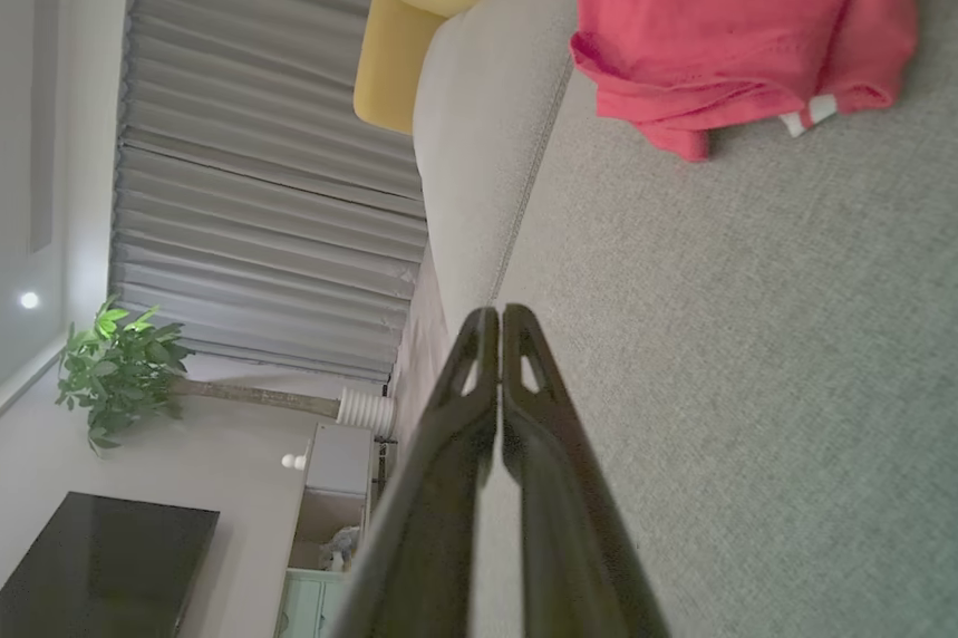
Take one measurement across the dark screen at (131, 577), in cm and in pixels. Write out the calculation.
Real size: about 72.9 cm
Opposite edges: (19, 562), (193, 586)
Apparent size = sqrt((193 - 19)^2 + (586 - 562)^2) = 176 px
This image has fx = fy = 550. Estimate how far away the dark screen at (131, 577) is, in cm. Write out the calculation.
Depth = focal length * real size / apparent size = 550 * 72.9 / 176 = 227.8 cm
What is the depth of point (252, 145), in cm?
359.2
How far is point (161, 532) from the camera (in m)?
2.586
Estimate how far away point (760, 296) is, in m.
0.166
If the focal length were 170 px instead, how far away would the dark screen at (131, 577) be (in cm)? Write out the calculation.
Depth = focal length * real size / apparent size = 170 * 72.9 / 176 = 70.4 cm
